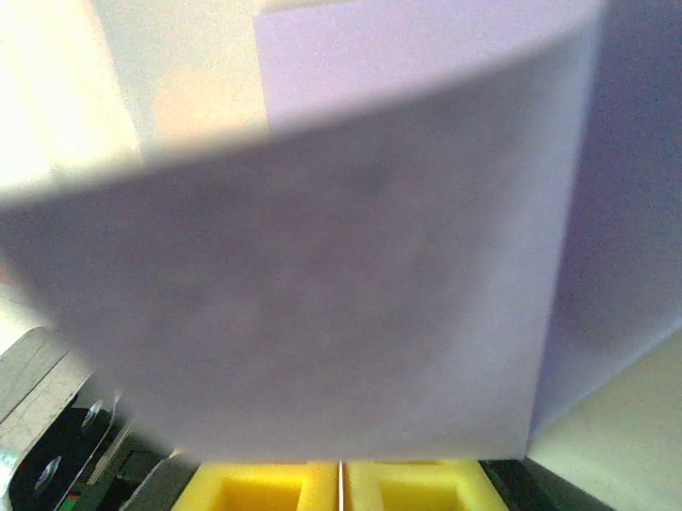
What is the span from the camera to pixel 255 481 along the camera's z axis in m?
0.059

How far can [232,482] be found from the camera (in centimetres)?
5.9

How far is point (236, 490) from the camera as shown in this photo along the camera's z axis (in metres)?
0.059

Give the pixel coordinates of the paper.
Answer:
(320,298)

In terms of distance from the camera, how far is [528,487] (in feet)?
0.182

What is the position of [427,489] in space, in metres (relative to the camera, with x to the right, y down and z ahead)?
(0.013, 0.033, 0.059)

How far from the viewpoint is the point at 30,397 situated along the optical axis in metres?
0.103

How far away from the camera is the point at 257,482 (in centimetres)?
5.9

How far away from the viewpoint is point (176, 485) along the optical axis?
56 mm

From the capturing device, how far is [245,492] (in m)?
0.060
